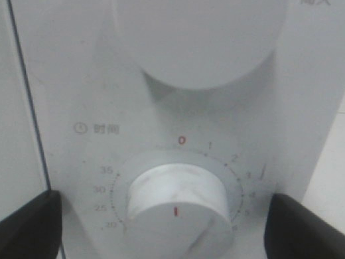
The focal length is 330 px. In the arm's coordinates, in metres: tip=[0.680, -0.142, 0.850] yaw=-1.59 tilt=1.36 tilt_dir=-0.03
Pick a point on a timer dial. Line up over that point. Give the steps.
Timer dial: at (179, 216)
Where the gripper would land: (167, 216)
Gap right in the picture ≈ 0.002 m
Gap up in the picture ≈ -0.013 m
Picture right, in the arm's axes = (cos(yaw), sin(yaw)) = (cos(-1.59), sin(-1.59)) = (-0.019, -1.000)
Picture up, in the arm's axes = (-sin(yaw), cos(yaw)) = (1.000, -0.019)
Move = gap right × picture right + gap up × picture up = 0.002 × (-0.019, -1.000) + (-0.013) × (1.000, -0.019) = (-0.013, -0.002) m
Goal = tip + move = (0.680, -0.142) + (-0.013, -0.002) = (0.667, -0.144) m
Length of the move = √((-0.013)² + (-0.002)²) = 0.013 m
Lined up before moving (within 0.02 m)? 0.013 < 0.02, so yes
